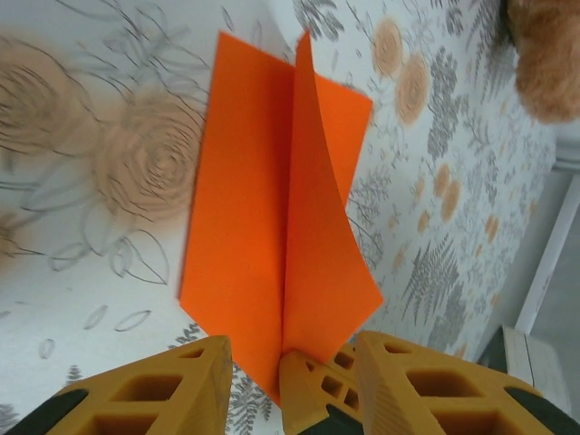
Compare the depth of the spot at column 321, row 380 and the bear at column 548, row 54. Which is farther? the bear at column 548, row 54
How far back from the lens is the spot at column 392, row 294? 29 cm
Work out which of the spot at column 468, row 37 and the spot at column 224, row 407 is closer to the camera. the spot at column 224, row 407
